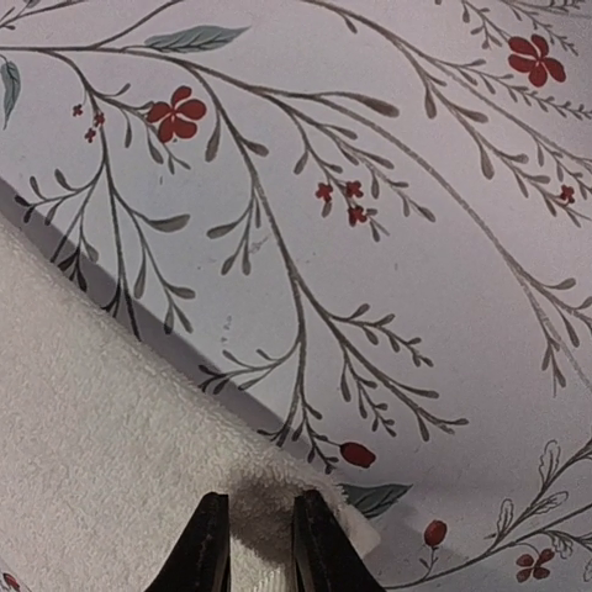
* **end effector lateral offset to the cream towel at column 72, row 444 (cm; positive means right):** -5.9
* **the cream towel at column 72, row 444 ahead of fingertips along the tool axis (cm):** 2.4
